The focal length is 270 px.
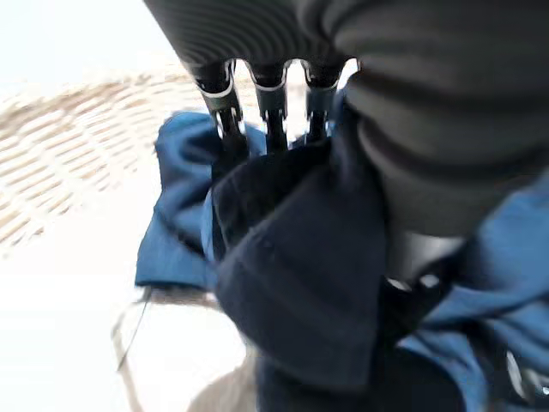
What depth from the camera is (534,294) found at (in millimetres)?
95

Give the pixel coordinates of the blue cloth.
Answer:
(301, 283)

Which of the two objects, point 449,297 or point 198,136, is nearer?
point 449,297

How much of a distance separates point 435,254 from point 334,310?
0.036 m

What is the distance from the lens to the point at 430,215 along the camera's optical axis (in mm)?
68

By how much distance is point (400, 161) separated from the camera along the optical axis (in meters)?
0.060

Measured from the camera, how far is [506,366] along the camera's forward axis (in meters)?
0.102

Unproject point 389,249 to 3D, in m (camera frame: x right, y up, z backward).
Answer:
(0.033, -0.009, -0.082)

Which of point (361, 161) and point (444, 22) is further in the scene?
point (361, 161)

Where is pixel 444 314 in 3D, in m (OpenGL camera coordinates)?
(0.062, -0.036, -0.103)

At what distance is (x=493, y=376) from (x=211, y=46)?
5.80 inches

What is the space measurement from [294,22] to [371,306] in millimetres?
69

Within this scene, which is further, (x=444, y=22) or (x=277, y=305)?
(x=277, y=305)

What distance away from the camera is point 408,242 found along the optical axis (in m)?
0.078

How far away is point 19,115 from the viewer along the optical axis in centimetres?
13.3

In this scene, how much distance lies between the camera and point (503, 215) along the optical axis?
3.70 inches

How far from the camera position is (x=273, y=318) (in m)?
0.070

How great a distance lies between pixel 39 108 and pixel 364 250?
0.175 m
